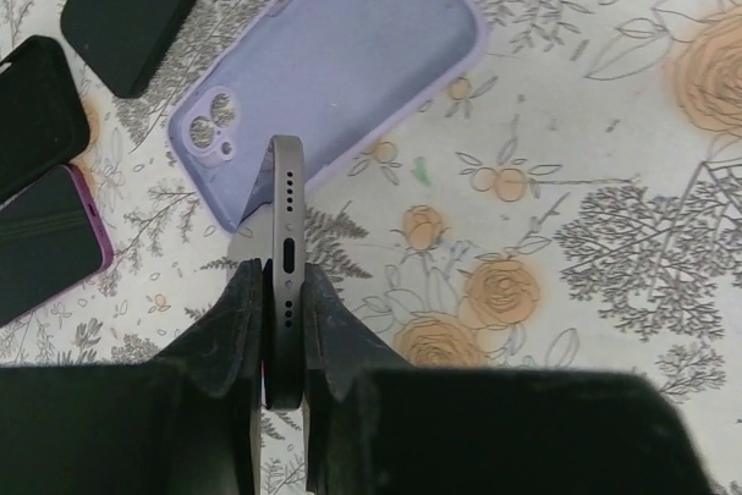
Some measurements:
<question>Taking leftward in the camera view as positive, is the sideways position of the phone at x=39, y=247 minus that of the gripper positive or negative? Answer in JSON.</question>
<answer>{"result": "positive"}</answer>
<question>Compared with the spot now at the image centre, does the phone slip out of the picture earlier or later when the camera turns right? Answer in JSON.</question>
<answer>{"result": "earlier"}</answer>
